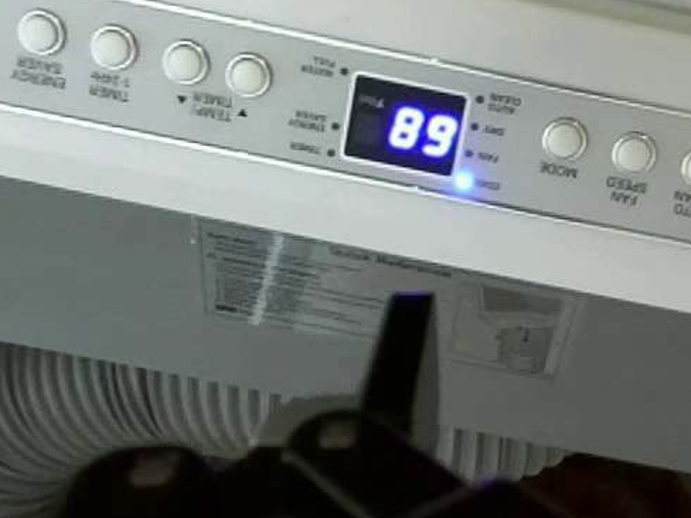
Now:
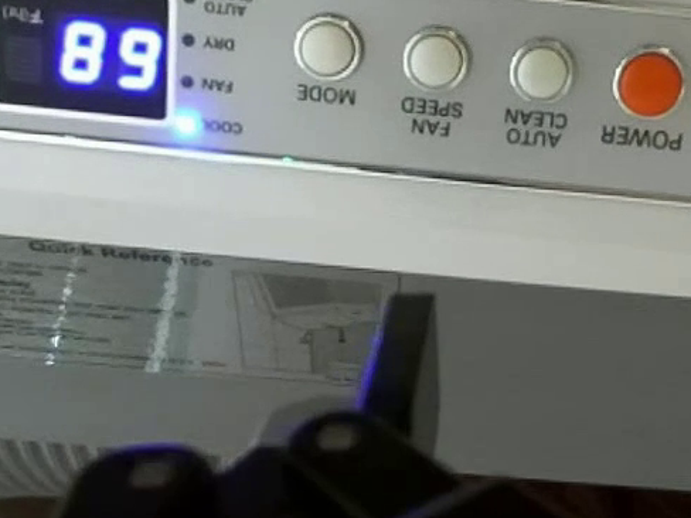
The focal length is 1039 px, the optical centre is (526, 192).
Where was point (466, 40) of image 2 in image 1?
[655, 143]
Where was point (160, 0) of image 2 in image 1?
[461, 100]
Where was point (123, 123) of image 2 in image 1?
[422, 176]
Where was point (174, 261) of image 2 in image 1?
[425, 270]
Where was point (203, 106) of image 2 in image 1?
[476, 170]
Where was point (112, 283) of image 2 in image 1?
[375, 282]
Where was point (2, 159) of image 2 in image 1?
[338, 192]
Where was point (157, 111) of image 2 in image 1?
[446, 170]
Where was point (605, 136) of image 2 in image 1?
out of view
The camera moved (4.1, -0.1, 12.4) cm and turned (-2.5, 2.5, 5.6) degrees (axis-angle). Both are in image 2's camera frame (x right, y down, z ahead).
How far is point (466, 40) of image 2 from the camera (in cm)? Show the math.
Same point in image 1: (655, 143)
Lens distortion: small
Without the rotation = (655, 143) rotated by (2.5, -2.5, -5.6) degrees = (602, 88)
Shift in x = 602 - 466 = 136 px
Pixels from centre = 602 - 526 = 76 px
Depth = (focal length * move right - pixels from centre * move ahead) / shift = (1039 * 4.1 - 76 * 12.4) / 136 = (4259.9 - 942.4) / 136 = 3317.5 / 136 = 24.4 cm
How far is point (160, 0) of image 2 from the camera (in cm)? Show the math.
Same point in image 1: (461, 100)
Lens distortion: small
Without the rotation = (461, 100) rotated by (2.5, -2.5, -5.6) degrees = (404, 63)
Shift in x = 404 - 160 = 244 px
Pixels from centre = 404 - 526 = -122 px
Depth = (focal length * move right - pixels from centre * move ahead) / shift = (1039 * 4.1 - (-122) * 12.4) / 244 = (4259.9 - (-1512.8)) / 244 = 5772.7 / 244 = 23.7 cm
